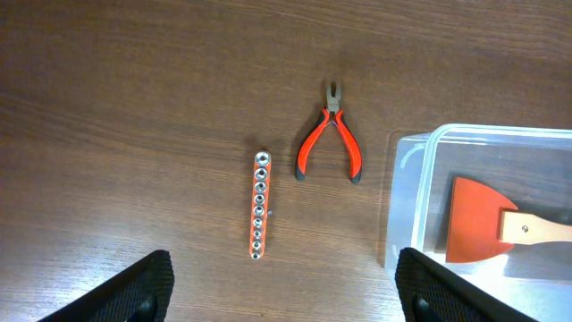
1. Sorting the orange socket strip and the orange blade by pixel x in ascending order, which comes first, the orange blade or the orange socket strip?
the orange socket strip
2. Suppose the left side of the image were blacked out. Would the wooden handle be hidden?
no
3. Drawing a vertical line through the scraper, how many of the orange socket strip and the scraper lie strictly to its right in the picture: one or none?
none
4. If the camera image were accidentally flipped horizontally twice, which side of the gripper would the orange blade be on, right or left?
right
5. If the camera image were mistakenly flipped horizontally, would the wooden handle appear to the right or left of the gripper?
left
